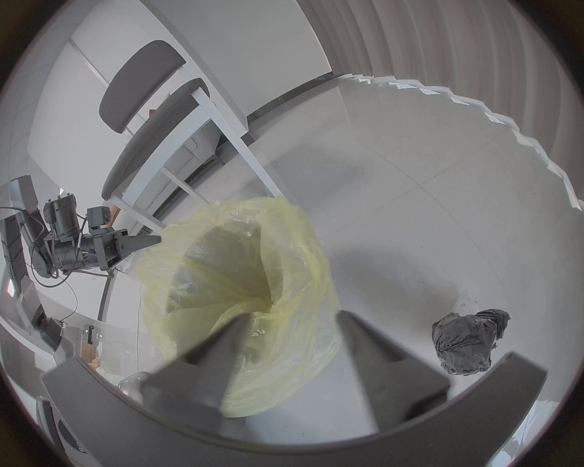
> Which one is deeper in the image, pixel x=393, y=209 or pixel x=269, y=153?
pixel x=269, y=153
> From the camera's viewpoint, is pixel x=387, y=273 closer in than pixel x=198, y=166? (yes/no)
yes
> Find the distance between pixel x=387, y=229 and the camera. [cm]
around 34.6 centimeters
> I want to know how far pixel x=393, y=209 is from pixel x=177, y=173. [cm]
around 142.7 centimeters
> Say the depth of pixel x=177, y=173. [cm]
around 104.8 centimeters
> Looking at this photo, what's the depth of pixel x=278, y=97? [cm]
around 141.8 centimeters
